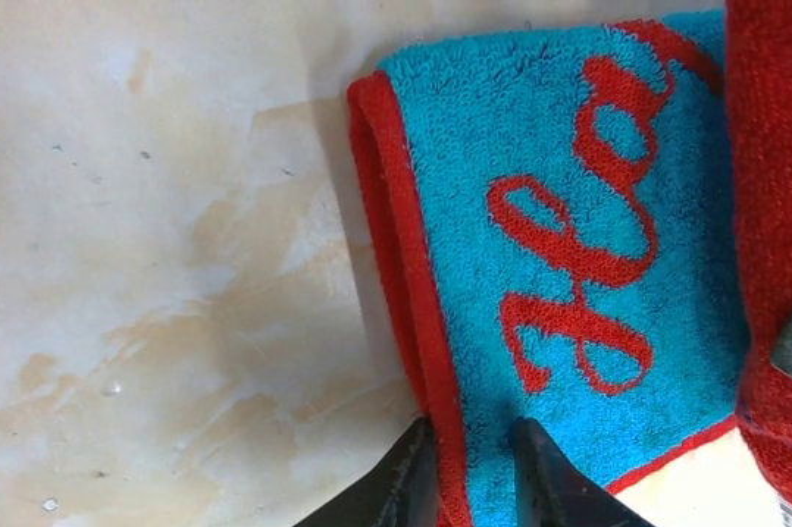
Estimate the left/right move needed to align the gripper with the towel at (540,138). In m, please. right by 0.013 metres
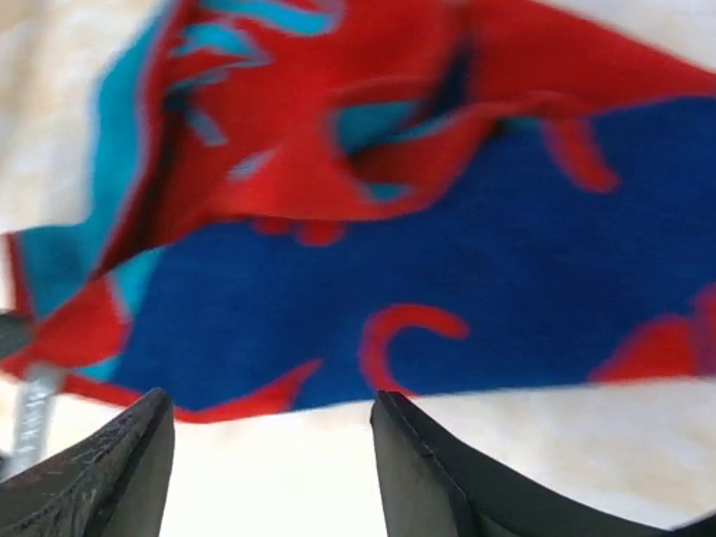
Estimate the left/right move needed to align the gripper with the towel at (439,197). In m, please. right by 0.051 metres
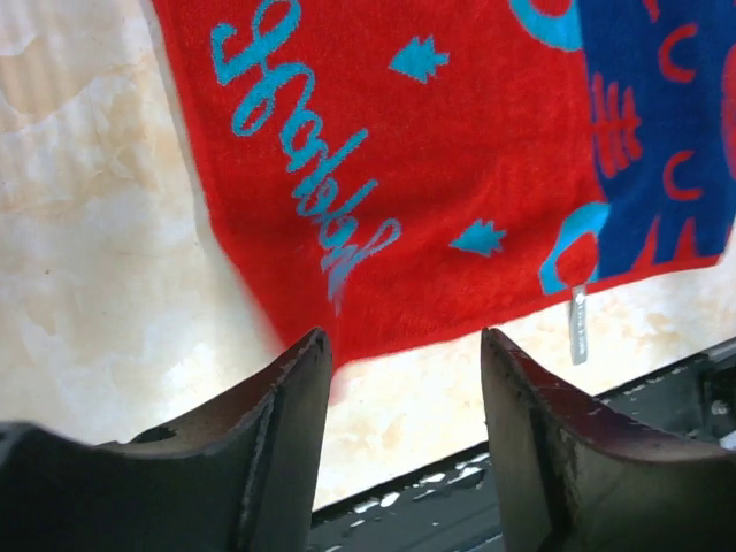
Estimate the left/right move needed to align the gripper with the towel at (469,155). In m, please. right by 0.040 metres
